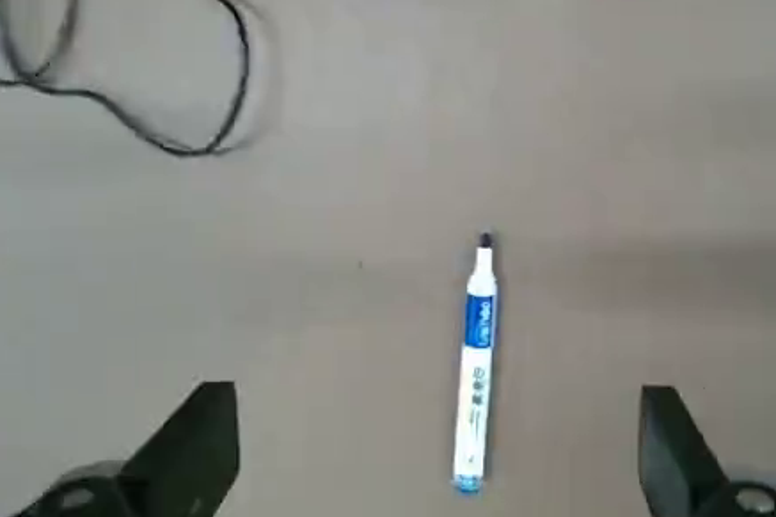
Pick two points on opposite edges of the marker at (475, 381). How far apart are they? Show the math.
True span ≈ 13.6 cm
Opposite edges: (467, 493), (486, 232)
Span in the image = √((486 − 467)² + (493 − 232)²) = 262 px
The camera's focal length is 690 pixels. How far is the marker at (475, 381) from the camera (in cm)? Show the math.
Distance = focal length × true span / span in the image = 690 × 13.6 / 262 = 35.8 cm
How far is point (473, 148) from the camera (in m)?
0.35
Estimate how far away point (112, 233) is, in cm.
39.0
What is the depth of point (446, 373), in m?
0.37
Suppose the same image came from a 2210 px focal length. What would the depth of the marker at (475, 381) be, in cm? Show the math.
Distance = focal length × true span / span in the image = 2210 × 13.6 / 262 = 114.7 cm
